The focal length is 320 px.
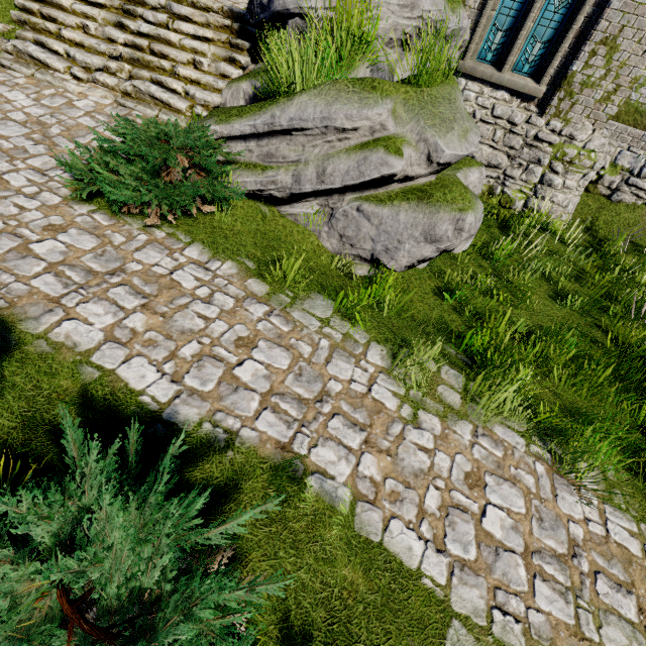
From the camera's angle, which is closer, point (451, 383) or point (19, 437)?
point (19, 437)

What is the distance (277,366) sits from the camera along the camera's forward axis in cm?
350

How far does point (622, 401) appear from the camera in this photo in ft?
15.6

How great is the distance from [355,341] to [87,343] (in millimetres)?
2849

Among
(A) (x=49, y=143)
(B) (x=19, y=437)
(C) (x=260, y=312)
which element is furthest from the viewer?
(A) (x=49, y=143)

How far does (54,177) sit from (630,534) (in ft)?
27.2

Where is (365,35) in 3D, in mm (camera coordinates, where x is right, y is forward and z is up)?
(655, 4934, 4386)

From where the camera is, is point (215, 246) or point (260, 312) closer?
point (260, 312)

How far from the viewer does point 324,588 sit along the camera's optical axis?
2.34 m

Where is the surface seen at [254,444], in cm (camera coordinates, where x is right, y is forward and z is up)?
(-61, 289, -109)

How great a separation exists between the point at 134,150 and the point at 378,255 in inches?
150

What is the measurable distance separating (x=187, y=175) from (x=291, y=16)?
3436mm

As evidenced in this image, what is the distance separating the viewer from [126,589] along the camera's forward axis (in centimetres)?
161

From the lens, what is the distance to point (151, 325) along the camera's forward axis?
3406mm

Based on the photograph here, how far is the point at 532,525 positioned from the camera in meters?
3.12

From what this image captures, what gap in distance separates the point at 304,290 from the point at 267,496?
2.62m

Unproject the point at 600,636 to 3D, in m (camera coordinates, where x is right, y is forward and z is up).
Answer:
(2.27, 2.64, -2.57)

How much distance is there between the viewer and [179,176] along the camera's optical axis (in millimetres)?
4945

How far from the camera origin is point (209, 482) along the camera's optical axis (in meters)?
2.59

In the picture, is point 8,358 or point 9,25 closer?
point 8,358

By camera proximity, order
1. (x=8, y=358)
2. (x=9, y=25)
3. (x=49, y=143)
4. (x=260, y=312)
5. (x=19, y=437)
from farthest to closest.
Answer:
1. (x=9, y=25)
2. (x=49, y=143)
3. (x=260, y=312)
4. (x=8, y=358)
5. (x=19, y=437)

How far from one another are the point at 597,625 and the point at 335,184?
5412mm

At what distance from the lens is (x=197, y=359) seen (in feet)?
10.8
